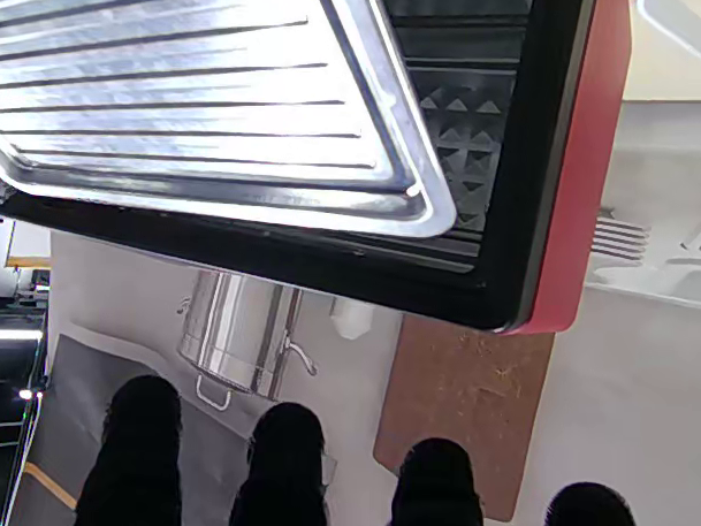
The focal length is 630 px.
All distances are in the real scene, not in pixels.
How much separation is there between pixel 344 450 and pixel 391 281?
473mm

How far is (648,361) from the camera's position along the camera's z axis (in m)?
0.525

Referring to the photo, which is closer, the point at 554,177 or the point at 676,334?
the point at 554,177

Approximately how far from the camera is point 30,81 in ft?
0.746

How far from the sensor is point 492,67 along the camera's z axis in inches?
9.80

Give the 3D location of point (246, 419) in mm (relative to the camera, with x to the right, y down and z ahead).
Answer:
(-129, 191, 763)

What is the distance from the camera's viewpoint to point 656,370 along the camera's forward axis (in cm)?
52.2

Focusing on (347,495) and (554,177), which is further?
(347,495)

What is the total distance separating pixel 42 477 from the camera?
1097 mm

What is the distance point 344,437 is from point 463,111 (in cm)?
48.9

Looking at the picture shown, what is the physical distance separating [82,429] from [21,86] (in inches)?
36.54

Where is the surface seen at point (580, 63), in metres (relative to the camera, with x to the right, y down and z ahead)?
(0.081, -0.071, 0.231)

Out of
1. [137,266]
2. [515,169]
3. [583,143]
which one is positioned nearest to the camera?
[515,169]

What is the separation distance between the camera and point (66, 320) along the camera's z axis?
42.63 inches

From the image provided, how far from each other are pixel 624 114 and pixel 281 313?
0.413 metres

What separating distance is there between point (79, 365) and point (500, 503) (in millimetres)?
764

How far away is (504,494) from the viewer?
1.873ft

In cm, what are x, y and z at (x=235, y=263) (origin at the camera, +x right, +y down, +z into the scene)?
(-5.2, 0.0, 27.5)

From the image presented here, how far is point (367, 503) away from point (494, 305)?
0.490 metres

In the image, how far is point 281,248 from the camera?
10.60 inches

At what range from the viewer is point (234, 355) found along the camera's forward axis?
2.589ft

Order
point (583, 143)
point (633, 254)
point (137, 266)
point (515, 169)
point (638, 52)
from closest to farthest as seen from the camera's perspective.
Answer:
point (515, 169) < point (583, 143) < point (638, 52) < point (633, 254) < point (137, 266)

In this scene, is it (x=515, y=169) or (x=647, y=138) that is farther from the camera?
(x=647, y=138)
